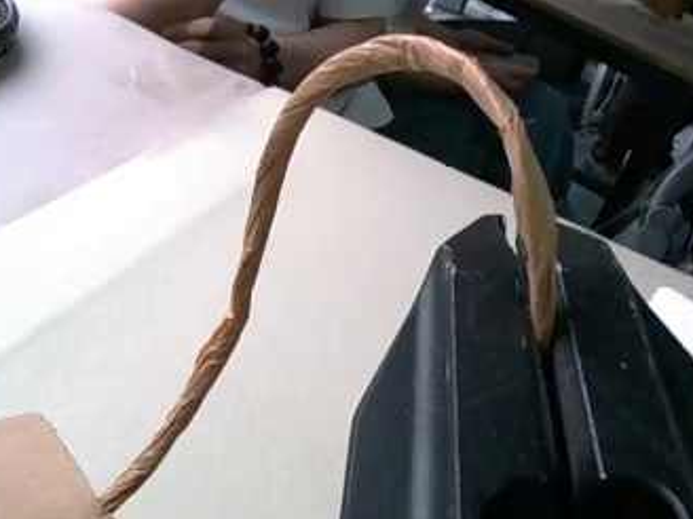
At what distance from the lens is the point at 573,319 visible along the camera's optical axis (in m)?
0.071

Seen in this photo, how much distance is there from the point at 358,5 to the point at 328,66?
0.940 metres

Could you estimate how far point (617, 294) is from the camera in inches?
2.91

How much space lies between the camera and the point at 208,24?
0.798 m

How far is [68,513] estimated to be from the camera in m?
0.138

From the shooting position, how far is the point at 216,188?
0.504m

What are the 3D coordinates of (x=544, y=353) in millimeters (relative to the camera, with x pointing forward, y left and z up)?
(72, -17, -8)

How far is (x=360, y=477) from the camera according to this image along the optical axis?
0.214 ft

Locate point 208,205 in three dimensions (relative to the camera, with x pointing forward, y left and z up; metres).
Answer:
(0.483, 0.076, 0.031)

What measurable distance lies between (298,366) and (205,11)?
513mm

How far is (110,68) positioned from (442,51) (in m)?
0.554

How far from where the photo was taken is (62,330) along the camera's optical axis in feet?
1.179

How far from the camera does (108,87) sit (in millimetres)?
574

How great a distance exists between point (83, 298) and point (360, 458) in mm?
334

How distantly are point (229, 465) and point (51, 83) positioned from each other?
33.3 centimetres

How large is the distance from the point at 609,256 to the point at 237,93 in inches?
23.37

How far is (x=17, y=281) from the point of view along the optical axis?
37.8 centimetres

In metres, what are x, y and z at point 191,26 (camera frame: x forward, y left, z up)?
(0.786, 0.143, 0.219)
